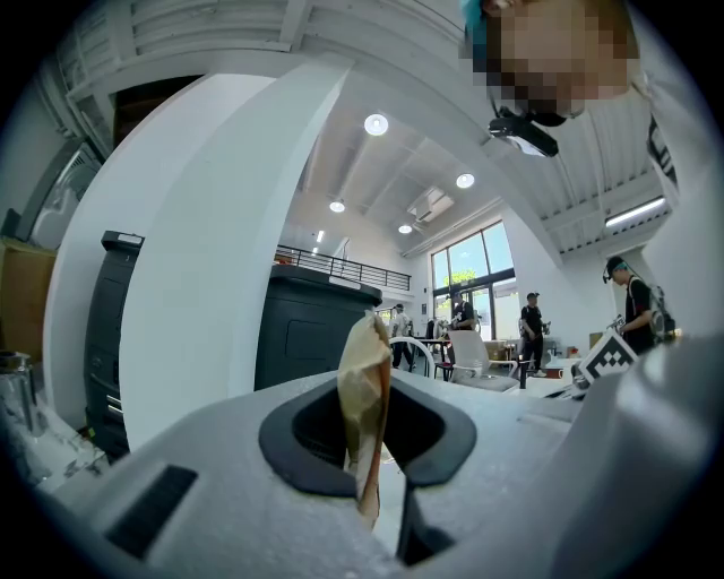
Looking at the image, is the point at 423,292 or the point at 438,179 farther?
the point at 423,292

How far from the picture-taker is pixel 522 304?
3.256 meters

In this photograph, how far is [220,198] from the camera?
0.727 ft

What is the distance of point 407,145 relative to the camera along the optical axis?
11.636ft

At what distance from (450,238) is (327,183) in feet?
15.068

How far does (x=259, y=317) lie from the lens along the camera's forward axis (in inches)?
15.54

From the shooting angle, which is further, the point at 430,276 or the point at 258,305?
the point at 430,276

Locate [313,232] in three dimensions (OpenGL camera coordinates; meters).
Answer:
(-1.657, 1.781, -5.463)

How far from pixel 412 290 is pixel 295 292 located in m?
6.660

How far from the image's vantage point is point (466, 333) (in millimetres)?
1519

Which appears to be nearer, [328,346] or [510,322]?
[328,346]

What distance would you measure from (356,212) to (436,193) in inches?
112.34

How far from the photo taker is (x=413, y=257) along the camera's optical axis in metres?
6.991

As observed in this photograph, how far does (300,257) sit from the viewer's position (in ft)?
17.628

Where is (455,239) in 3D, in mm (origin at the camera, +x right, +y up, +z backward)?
(3185, 1601, -5380)

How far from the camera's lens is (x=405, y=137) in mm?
3355

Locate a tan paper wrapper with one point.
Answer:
(365, 372)

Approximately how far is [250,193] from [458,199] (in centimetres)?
623.0
